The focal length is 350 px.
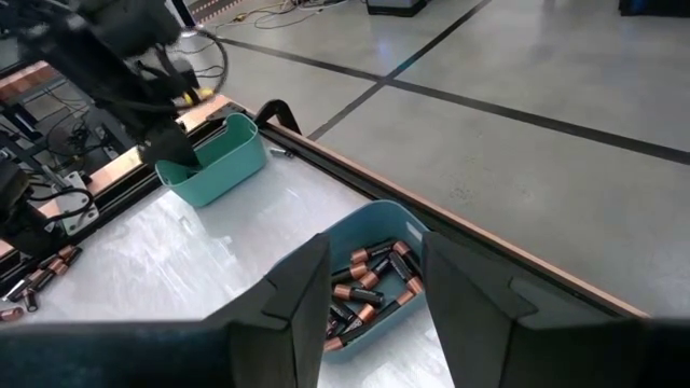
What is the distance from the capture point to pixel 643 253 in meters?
1.129

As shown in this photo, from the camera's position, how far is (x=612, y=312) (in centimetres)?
27.8

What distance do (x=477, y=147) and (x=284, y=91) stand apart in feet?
4.978

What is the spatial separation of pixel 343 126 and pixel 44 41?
176.7 centimetres

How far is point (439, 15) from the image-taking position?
2790mm

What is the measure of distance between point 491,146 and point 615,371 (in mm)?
1756

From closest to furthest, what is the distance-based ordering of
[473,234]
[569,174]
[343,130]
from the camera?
1. [473,234]
2. [569,174]
3. [343,130]

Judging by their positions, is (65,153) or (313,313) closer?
(313,313)

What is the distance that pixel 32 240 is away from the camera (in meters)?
0.502

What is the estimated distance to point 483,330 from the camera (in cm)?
6.8

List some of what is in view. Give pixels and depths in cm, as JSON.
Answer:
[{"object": "blue bin", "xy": [373, 282], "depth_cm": 34.7}]

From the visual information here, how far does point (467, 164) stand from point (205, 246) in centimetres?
137.7

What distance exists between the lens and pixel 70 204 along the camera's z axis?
586 millimetres

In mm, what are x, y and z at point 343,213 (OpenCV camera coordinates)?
(0, 27, 445)

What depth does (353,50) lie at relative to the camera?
2760 mm

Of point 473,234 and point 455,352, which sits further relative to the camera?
point 473,234

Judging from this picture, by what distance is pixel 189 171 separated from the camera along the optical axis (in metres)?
0.570

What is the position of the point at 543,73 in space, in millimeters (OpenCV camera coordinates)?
(1115, -663, 1919)
